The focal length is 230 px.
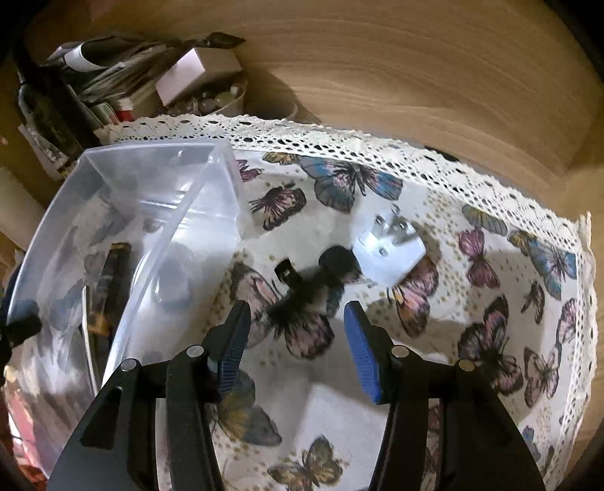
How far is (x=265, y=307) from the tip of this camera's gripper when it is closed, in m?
0.023

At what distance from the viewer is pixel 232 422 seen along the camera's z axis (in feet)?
0.352

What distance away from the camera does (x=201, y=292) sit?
0.449 feet

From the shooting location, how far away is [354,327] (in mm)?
97

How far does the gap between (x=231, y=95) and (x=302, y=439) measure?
29.0 centimetres

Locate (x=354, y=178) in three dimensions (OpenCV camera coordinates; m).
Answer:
(0.048, -0.059, 0.180)

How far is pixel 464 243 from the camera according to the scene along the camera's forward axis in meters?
0.149

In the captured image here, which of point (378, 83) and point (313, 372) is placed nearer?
point (313, 372)

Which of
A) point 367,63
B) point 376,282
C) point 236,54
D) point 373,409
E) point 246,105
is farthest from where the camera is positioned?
point 246,105

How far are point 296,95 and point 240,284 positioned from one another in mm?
224

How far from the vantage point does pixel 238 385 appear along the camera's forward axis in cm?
11.9

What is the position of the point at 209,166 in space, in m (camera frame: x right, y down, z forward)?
(-0.042, -0.041, 0.104)

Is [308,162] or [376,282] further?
[308,162]

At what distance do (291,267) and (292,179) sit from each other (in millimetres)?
80

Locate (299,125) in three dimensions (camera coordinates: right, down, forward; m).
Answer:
(0.003, -0.108, 0.180)

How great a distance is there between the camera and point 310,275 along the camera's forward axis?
150 millimetres

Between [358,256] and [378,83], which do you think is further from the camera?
[378,83]

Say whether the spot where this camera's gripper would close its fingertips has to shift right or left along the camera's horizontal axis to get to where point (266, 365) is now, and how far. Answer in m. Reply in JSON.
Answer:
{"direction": "left", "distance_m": 0.018}

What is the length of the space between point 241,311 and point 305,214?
0.094 meters

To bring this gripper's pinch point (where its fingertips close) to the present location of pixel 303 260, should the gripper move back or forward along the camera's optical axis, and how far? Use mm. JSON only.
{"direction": "forward", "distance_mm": 26}

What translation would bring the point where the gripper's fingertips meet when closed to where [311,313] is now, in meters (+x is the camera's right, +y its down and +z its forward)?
(0.009, 0.001, 0.009)

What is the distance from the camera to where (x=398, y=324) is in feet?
0.428

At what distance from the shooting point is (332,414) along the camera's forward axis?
0.109 m

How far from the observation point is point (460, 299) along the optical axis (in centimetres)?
13.2

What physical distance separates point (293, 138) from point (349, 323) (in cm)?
16.0

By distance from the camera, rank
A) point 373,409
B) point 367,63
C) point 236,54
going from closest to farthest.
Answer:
point 373,409, point 367,63, point 236,54

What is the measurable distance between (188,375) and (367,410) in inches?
4.06
